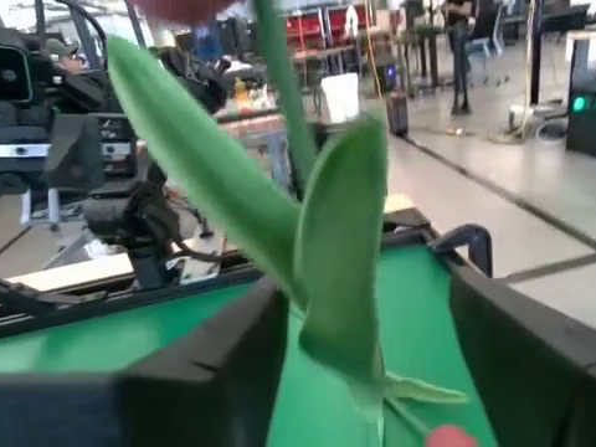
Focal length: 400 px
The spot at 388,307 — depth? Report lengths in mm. I'd say 430 mm.
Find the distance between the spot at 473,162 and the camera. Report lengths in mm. 3048 mm, roughly.
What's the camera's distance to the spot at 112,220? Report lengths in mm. 479 mm, roughly.
